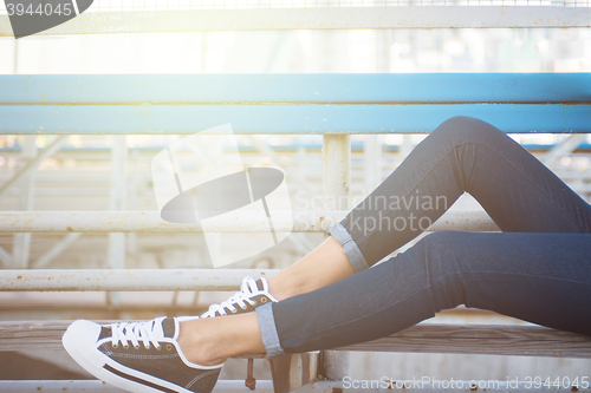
> How long is it, the rolled jean cuff at [268, 331]?
[A] 8cm [B] 59cm [C] 30cm [D] 16cm
[A]
> Estimate the camera's range to the rolled jean cuff at [268, 331].
[A] 55cm [B] 84cm [C] 127cm [D] 192cm
[B]
